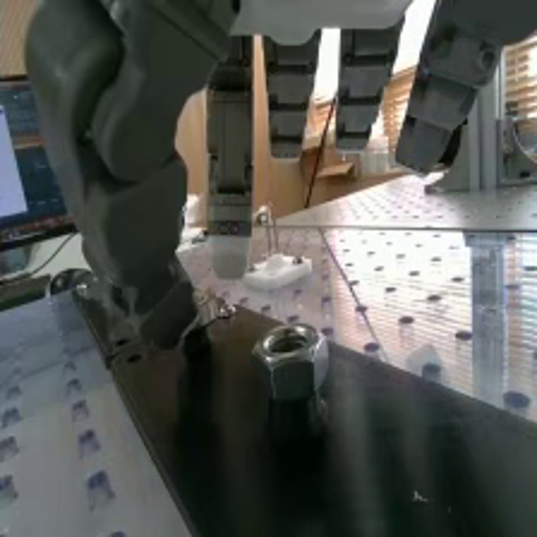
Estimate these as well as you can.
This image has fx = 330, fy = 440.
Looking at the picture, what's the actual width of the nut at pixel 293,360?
0.019 metres
